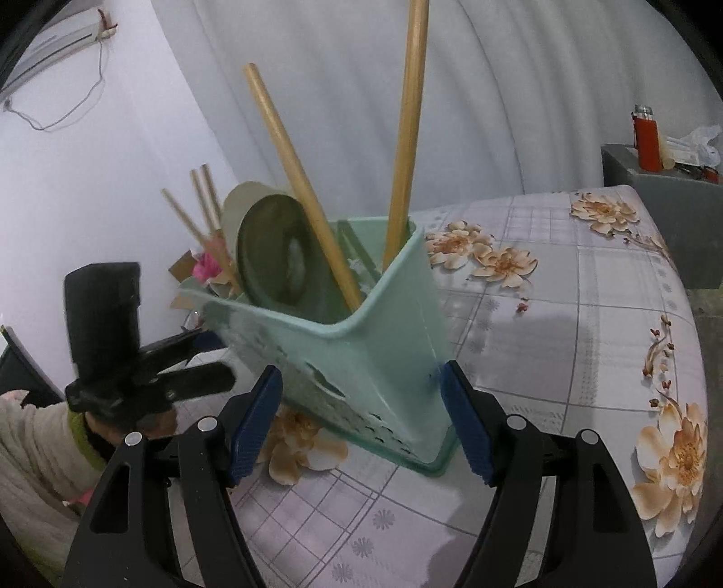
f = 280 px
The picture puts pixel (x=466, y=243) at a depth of 33 cm.
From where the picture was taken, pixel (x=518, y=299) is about 23 cm away.
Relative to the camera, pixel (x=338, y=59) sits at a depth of 64 cm.
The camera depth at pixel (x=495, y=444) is 7 cm.
